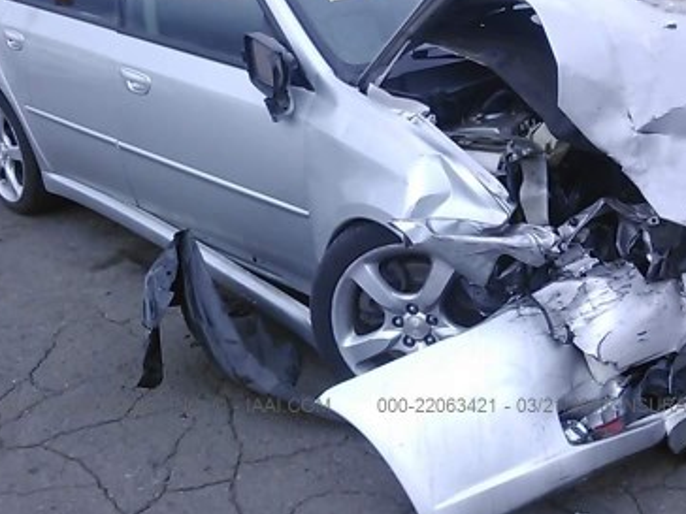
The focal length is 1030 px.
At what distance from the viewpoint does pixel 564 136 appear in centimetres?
280

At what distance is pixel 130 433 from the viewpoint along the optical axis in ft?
11.2

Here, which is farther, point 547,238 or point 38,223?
point 38,223

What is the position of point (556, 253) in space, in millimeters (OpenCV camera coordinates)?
(583, -11, 2790)

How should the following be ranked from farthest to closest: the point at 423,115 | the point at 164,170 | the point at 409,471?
1. the point at 164,170
2. the point at 423,115
3. the point at 409,471

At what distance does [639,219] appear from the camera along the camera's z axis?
2.77m

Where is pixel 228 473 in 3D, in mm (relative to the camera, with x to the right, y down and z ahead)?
(-345, 654, 3169)

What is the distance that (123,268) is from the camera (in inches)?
180

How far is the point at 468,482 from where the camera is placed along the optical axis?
2.58 metres

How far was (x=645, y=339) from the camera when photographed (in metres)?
2.66

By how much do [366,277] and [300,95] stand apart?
0.65 m

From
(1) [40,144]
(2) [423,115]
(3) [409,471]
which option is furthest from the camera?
(1) [40,144]

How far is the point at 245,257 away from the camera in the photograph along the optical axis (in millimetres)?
3754

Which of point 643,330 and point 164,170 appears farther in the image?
point 164,170

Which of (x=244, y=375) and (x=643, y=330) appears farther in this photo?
(x=244, y=375)

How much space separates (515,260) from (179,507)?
1204 mm

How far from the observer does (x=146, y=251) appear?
15.6 ft

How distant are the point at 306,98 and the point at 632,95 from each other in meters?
1.05

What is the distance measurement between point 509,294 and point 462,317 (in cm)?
22

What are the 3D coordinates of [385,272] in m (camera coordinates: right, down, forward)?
(0.13, 0.04, 3.14)

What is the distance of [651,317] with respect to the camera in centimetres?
266

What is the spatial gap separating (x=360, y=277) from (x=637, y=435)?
3.04 ft

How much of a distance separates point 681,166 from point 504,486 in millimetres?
966
